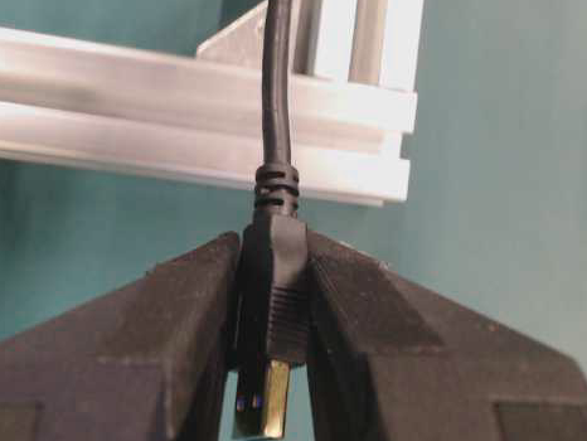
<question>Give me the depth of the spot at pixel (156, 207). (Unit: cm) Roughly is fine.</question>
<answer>23</answer>
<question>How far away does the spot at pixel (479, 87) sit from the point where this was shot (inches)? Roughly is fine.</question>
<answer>10</answer>
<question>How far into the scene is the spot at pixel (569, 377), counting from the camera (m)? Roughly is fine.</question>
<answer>0.08</answer>
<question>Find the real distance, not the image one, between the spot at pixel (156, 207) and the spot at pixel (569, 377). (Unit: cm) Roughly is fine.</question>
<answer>16</answer>
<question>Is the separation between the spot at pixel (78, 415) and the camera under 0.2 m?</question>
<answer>Yes</answer>
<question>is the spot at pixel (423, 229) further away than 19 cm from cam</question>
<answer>Yes</answer>
